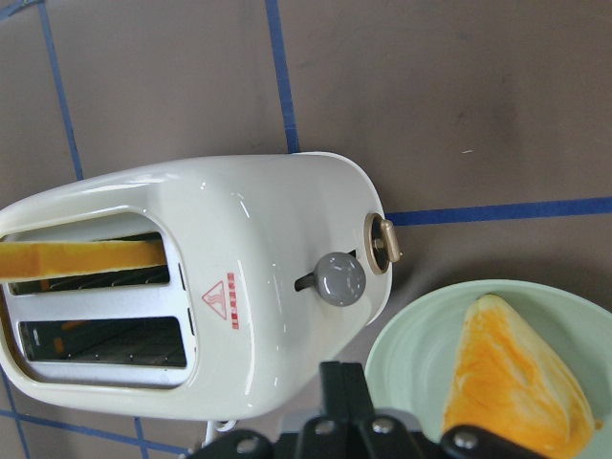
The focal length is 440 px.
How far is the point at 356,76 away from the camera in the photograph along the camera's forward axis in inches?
12.30

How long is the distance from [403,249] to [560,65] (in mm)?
153

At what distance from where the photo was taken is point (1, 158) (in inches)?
19.51

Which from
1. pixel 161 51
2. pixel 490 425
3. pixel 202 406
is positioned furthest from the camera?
pixel 161 51

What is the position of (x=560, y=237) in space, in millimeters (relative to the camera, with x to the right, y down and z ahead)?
(158, 7, 281)

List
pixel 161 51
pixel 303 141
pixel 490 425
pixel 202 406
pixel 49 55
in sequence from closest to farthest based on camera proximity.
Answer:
pixel 202 406, pixel 490 425, pixel 303 141, pixel 161 51, pixel 49 55

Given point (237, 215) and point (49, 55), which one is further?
point (49, 55)

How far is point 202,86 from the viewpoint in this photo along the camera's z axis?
14.41 inches

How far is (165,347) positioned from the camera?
0.250 m

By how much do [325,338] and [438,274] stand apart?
0.137 m

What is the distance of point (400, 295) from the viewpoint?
0.335 m

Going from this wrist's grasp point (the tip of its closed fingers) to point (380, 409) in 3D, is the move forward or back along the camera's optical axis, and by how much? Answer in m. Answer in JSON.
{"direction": "back", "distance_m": 0.032}

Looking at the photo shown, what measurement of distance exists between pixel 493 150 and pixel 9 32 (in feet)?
1.568

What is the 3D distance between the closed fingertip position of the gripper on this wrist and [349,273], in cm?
5.0

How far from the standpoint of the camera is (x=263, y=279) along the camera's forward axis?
18.3 centimetres

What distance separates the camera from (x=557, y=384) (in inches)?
10.59

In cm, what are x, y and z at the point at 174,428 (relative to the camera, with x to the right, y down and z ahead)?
(-14.9, 21.9, 47.8)

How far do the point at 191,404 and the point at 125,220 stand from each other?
0.094 metres

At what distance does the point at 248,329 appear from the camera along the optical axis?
18.8 cm

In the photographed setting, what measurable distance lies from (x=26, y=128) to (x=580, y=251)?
0.523 meters

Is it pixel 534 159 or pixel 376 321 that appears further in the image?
pixel 376 321

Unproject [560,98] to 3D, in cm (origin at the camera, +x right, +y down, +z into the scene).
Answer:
(15.0, -7.7, 26.5)

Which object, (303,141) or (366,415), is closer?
(366,415)

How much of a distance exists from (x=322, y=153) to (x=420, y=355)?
6.62 inches

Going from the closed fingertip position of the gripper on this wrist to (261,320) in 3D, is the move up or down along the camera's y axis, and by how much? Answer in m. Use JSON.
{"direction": "up", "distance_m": 0.021}

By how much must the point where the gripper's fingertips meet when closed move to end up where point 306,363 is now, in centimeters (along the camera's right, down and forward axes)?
(-1.3, 0.2, 4.1)

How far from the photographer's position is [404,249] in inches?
12.81
